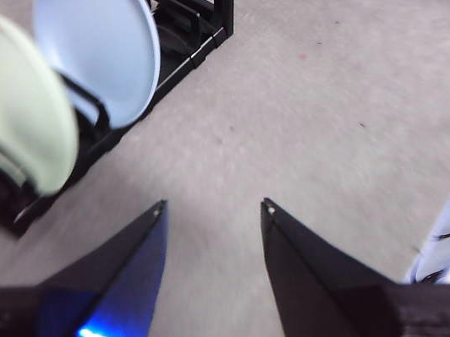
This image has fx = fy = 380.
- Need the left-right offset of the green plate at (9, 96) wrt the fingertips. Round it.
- Just about 9 inches left.
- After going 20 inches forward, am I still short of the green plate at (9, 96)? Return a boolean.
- false
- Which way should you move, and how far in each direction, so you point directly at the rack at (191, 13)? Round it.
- Approximately 1 inch left and 2 inches up.
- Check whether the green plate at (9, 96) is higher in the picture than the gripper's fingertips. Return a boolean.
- True.
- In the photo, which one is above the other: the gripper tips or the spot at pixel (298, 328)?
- The gripper tips appear above the spot at pixel (298, 328) in the photo.
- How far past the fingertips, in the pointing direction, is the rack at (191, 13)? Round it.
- Estimated 16 inches.
